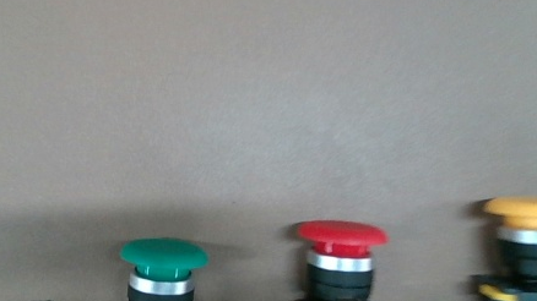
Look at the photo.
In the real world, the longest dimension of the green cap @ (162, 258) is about 3.5 centimeters.
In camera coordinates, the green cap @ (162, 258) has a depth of 19.9 centimeters.
